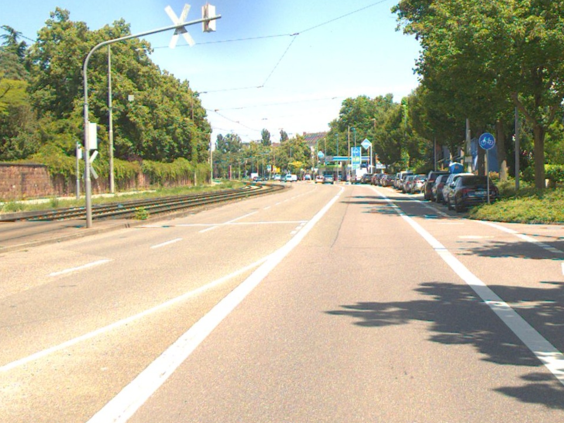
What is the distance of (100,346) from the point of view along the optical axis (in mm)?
8980

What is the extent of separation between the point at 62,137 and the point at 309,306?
207 ft

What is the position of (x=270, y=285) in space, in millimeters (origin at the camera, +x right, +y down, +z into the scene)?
(-148, 975, 13335)

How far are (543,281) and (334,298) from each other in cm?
383

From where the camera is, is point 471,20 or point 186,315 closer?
point 186,315

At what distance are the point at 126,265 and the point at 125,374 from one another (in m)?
10.0

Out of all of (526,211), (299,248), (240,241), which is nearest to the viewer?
(299,248)

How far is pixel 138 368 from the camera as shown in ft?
25.6

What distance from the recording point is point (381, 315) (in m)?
10.4

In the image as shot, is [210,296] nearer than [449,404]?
No

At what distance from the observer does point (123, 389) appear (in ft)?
22.9

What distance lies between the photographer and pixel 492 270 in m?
15.5

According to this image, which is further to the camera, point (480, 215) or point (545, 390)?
point (480, 215)

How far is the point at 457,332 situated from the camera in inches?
369

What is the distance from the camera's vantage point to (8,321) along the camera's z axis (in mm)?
10793

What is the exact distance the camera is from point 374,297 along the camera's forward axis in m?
11.9

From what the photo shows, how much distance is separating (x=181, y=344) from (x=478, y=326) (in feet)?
10.0

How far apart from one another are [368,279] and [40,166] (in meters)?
50.6

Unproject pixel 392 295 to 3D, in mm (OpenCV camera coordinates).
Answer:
(1417, 1037, 12137)

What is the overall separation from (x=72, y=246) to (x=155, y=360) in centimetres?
1544

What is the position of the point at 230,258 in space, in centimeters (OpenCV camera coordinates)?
(-94, 85, 1798)

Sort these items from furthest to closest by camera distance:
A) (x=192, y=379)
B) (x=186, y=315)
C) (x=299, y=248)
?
(x=299, y=248), (x=186, y=315), (x=192, y=379)

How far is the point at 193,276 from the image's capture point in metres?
15.0
